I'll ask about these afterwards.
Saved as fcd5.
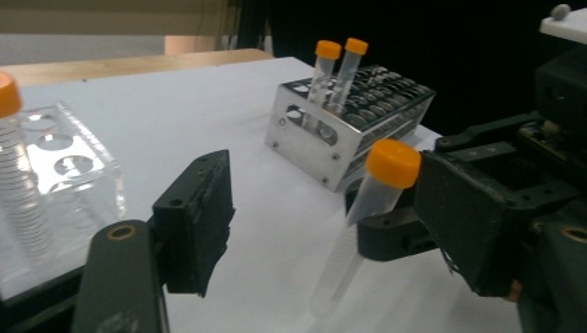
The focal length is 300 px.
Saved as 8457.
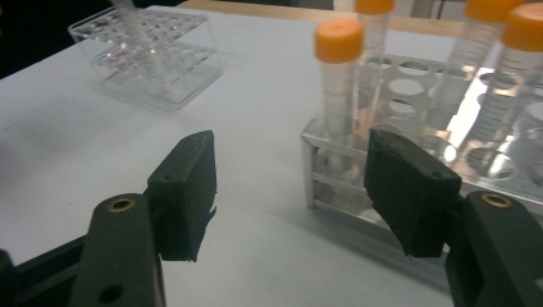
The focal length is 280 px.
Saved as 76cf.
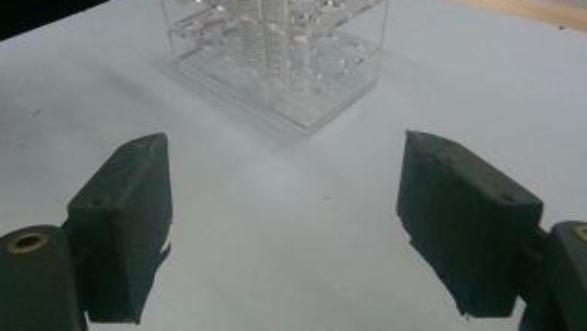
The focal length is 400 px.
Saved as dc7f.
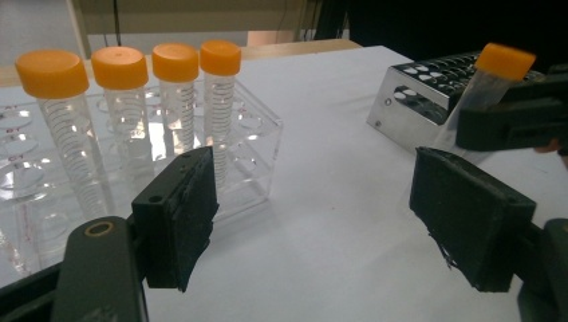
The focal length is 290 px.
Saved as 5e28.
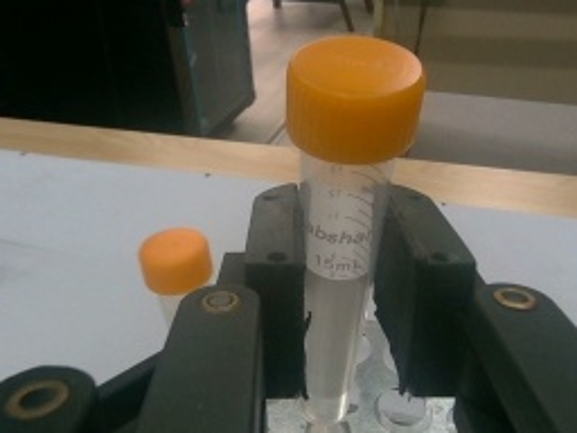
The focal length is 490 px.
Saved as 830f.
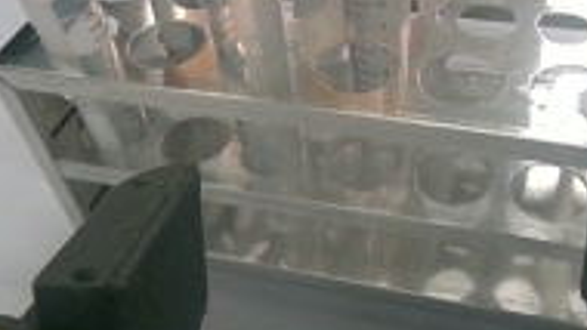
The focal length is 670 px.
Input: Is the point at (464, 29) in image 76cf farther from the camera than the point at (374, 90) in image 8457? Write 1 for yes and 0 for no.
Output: 1
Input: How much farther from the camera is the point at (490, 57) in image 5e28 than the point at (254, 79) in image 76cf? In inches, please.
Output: 42.4
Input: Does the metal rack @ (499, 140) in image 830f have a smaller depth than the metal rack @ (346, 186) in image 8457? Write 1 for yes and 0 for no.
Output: 1
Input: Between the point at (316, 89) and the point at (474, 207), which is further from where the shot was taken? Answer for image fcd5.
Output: point at (316, 89)
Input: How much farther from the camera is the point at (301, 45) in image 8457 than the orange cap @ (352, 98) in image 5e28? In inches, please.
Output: 12.7
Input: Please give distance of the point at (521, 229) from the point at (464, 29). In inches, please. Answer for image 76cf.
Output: 13.4
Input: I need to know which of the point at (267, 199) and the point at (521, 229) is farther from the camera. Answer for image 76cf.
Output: point at (267, 199)
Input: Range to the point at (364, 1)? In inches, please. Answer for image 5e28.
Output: 147.4
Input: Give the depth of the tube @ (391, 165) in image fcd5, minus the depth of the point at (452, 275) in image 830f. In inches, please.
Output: -2.5
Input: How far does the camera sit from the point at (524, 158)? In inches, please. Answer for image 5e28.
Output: 69.5
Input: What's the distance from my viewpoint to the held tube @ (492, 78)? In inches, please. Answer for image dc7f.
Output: 5.2
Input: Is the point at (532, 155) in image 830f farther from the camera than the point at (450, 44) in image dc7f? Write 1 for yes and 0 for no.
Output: 0
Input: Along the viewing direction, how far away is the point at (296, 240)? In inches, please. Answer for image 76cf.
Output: 8.3
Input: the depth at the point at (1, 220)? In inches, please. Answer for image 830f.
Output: 9.1
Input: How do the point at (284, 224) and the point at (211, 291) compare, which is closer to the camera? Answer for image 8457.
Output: point at (211, 291)
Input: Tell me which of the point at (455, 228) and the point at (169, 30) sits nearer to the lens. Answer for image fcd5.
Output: point at (455, 228)
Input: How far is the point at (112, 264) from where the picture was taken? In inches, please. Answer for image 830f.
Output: 3.0
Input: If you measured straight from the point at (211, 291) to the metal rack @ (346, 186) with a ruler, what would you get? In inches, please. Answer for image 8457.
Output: 4.1
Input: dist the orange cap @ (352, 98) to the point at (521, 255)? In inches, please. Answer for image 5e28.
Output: 12.0
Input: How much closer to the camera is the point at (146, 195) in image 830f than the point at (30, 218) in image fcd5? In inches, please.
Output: 2.0
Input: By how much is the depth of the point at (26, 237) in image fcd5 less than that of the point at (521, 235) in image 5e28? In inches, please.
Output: 7.5
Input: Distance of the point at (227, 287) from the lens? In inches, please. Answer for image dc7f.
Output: 7.0
